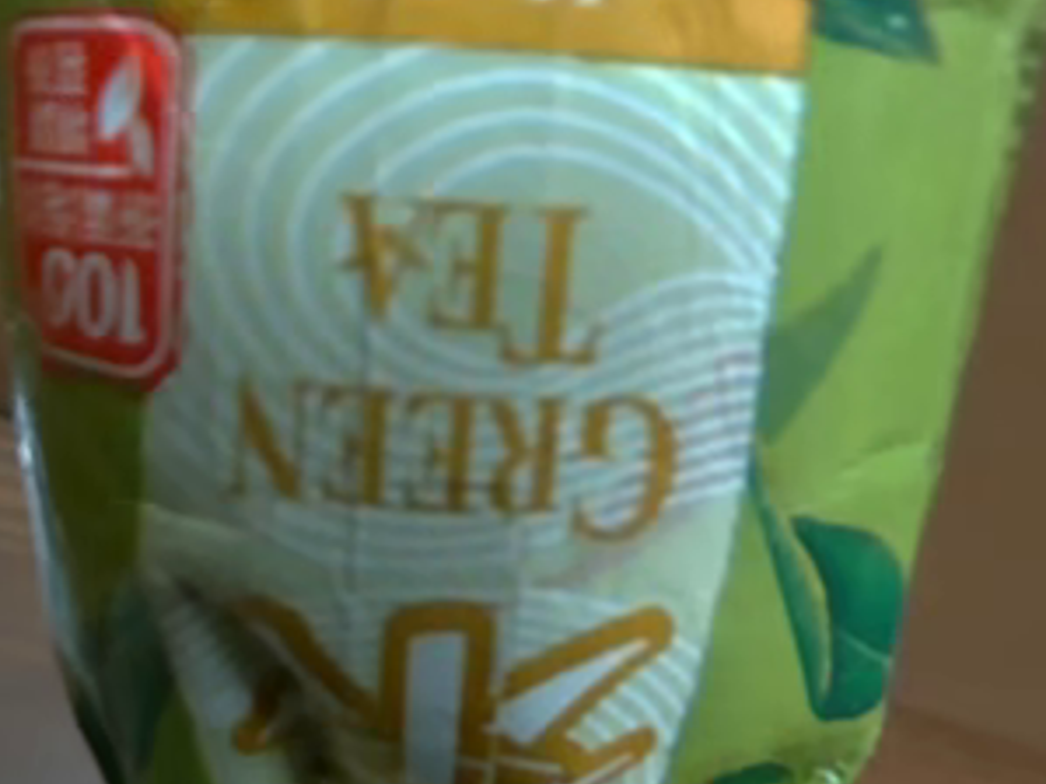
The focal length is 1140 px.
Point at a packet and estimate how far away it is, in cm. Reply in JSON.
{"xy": [491, 267], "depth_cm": 5.6}
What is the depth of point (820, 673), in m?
0.071
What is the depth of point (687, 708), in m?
0.067
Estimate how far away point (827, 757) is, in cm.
7.3
